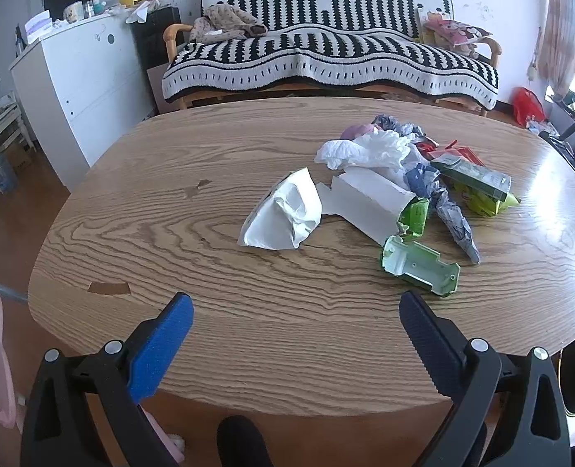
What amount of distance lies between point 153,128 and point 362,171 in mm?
456

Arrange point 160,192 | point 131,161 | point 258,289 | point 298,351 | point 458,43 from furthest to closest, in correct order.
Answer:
point 458,43 → point 131,161 → point 160,192 → point 258,289 → point 298,351

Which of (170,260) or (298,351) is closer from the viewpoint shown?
(298,351)

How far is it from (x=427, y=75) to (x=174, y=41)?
1156 millimetres

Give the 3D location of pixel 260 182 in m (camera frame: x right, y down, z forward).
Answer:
(-0.034, -0.066, 0.320)

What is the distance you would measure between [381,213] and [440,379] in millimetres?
185

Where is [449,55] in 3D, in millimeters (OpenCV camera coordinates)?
(754, -824, 788)

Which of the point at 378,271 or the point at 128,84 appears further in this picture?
the point at 128,84

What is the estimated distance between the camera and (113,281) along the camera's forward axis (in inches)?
9.40

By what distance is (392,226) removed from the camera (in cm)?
22.6

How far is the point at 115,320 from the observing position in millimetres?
209

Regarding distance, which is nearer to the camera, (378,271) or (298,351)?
(298,351)

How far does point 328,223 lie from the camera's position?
271 millimetres

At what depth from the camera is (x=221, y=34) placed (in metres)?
0.939

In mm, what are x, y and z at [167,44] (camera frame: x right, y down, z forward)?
(-564, -863, 835)

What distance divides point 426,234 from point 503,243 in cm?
11.5

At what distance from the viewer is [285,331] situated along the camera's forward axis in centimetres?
20.2

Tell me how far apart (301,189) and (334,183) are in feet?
0.251

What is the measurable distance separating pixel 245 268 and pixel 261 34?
1.188 metres

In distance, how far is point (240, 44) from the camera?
87.0cm

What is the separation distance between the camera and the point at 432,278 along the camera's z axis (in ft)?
0.675

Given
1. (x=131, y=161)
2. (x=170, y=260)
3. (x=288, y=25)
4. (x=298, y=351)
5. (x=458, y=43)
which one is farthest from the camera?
(x=288, y=25)

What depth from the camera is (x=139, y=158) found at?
39.4cm
